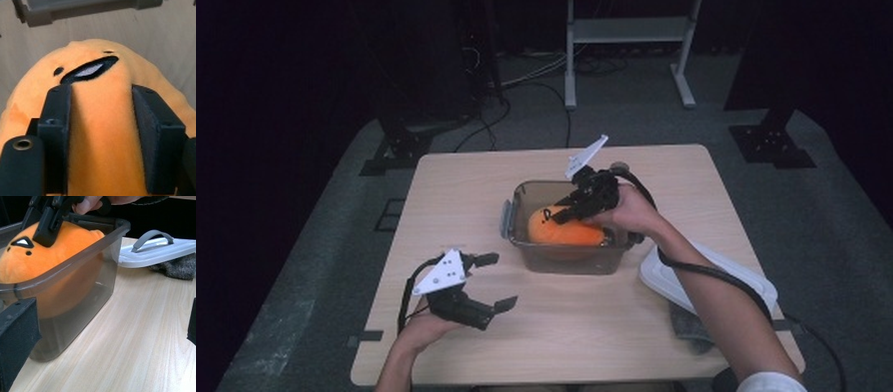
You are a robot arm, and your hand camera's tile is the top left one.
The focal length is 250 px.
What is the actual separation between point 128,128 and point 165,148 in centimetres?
2.0

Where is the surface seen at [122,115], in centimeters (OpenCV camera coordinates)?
(1.0, 0.7, 10.3)

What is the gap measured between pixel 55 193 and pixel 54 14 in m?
0.12

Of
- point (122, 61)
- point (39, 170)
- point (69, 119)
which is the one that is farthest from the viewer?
point (122, 61)

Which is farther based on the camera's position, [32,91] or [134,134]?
[32,91]

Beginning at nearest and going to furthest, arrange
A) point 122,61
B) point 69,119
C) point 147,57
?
point 69,119
point 122,61
point 147,57

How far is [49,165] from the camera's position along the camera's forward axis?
77mm

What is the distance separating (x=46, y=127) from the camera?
75 mm

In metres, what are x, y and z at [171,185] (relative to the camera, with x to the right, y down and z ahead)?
(0.024, 0.028, 0.085)

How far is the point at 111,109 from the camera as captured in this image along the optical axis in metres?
0.11

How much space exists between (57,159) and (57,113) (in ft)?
0.05

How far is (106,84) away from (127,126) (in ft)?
0.09

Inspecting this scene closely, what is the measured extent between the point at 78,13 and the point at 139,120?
0.306 ft

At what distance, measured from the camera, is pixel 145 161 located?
9.1 cm

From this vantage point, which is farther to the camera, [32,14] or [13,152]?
[32,14]

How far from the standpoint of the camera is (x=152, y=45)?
27.7 cm

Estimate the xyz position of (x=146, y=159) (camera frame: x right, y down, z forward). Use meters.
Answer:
(0.017, 0.022, 0.090)

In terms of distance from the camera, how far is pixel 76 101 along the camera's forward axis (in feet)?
0.36

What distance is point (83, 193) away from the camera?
0.09 meters

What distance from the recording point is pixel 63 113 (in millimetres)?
82

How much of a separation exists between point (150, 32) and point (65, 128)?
0.23m

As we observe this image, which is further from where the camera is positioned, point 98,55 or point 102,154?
point 98,55

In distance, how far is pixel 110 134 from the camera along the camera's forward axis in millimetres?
96
